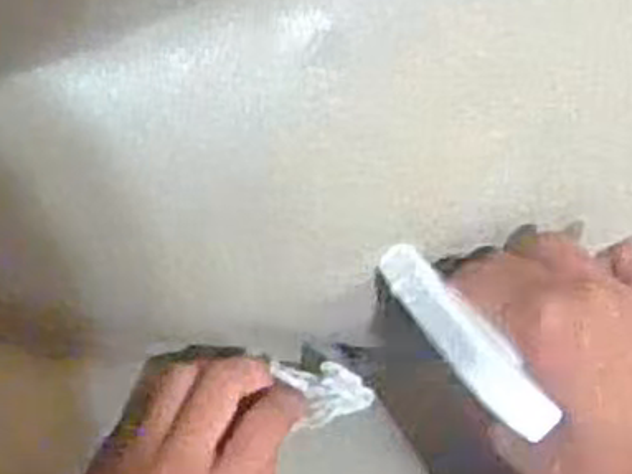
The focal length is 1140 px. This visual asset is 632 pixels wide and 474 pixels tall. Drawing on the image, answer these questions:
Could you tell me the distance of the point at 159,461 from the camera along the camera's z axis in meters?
0.444

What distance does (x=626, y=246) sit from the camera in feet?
1.533

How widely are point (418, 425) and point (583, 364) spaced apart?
0.641ft

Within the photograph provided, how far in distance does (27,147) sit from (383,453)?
0.819 feet

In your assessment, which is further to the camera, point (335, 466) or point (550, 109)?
point (335, 466)

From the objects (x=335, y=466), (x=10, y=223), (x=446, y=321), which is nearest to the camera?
(x=446, y=321)

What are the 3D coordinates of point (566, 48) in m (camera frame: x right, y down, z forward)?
(0.101, -0.076, 0.468)

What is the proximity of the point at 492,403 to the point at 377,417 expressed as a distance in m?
0.191

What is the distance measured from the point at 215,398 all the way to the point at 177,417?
0.055ft

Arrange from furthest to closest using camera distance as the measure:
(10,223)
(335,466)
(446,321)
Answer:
(335,466), (10,223), (446,321)

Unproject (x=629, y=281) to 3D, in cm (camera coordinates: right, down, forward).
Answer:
(12.3, 1.8, 45.9)

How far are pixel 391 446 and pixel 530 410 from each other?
0.196 meters

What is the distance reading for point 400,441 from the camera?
0.608 metres

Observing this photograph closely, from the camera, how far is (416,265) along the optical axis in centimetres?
45.3

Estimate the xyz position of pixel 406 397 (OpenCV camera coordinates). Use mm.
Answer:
(48, 85, 608)

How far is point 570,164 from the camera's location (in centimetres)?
48.7

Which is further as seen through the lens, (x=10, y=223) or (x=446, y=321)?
(x=10, y=223)

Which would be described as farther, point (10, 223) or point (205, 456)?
point (10, 223)

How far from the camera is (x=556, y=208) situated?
492 millimetres

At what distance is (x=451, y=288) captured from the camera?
0.448m

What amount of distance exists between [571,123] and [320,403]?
15.9 cm

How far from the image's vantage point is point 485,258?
0.463m

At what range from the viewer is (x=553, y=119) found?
1.569 ft
